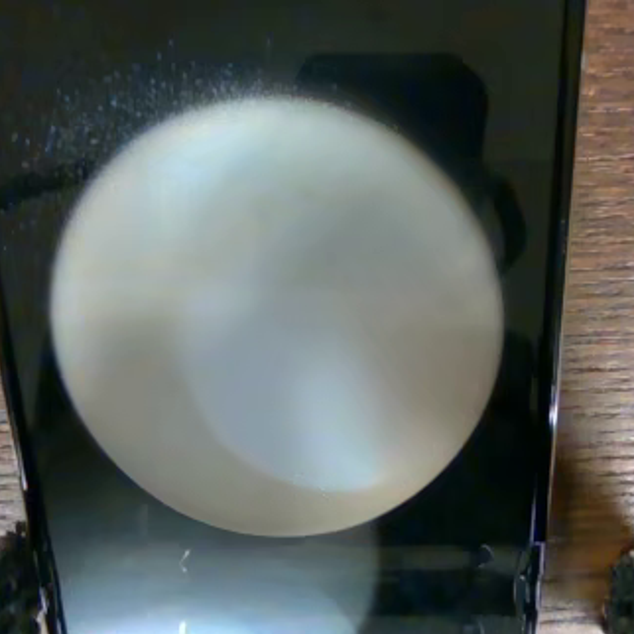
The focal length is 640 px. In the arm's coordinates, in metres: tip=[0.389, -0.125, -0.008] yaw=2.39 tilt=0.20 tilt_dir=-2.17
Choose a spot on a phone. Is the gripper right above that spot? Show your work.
Phone: at (379, 611)
Going straight down, the gripper lands at: (330, 580)
Offset right in the image: about 0.008 m
Offset up in the image: about -0.005 m
Image right, in the arm's axes = (cos(yaw), sin(yaw)) = (cos(2.39), sin(2.39)) = (-0.731, 0.683)
Image up, in the arm's axes = (-sin(yaw), cos(yaw)) = (-0.683, -0.731)
Move = offset right * image right + offset up * image up = 0.008 * (-0.731, 0.683) + (-0.005) * (-0.683, -0.731) = (-0.002, 0.009) m
Target = tip + move = (0.389, -0.125) + (-0.002, 0.009) = (0.387, -0.116) m
Distance to move = sqrt((-0.002)^2 + 0.009^2) = 0.009 m
Lined up (within 0.02 m)? 0.009 < 0.02, so yes
